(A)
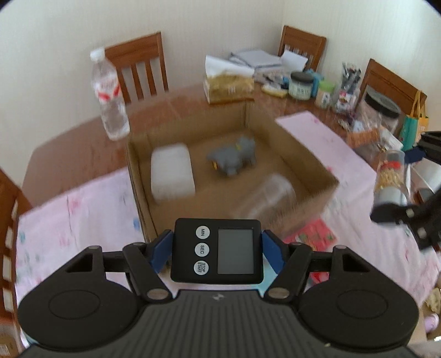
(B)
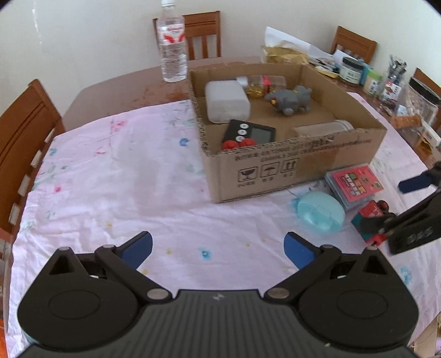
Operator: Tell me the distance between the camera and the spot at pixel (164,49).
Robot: 39.2cm
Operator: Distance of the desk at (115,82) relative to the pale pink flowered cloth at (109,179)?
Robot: 42.1cm
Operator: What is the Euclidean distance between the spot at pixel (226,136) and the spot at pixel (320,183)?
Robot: 13.9cm
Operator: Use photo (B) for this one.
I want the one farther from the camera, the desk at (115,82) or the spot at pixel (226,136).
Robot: The desk at (115,82)
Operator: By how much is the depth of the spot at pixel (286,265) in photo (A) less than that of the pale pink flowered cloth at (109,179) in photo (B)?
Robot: 17.9cm
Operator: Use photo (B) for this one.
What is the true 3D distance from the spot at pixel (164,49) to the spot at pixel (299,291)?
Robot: 51.0cm
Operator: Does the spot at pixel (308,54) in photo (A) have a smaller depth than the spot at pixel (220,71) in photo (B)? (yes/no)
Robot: No
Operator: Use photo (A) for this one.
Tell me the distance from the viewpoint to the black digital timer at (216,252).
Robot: 13.5cm
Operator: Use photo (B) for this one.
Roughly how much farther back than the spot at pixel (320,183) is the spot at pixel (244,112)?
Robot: 4.1cm
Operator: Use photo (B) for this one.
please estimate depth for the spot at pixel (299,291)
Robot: 5.9cm
